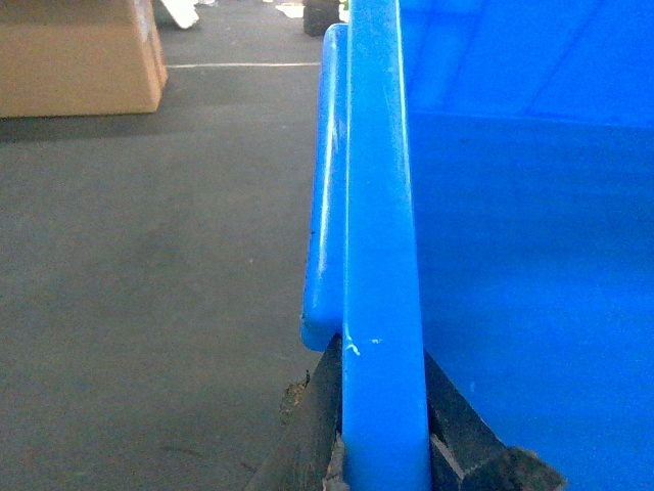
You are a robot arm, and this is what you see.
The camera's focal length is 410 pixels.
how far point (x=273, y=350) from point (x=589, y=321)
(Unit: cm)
My estimate is 28.8cm.
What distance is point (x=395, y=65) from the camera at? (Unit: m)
Somewhere near 0.110m.
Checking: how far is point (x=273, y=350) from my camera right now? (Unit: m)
Estimated at 0.427m.
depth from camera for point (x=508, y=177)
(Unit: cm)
About 29.4cm from the camera.
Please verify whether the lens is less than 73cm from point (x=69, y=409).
yes
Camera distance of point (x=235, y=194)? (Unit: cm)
It's roughly 66.8cm from the lens.
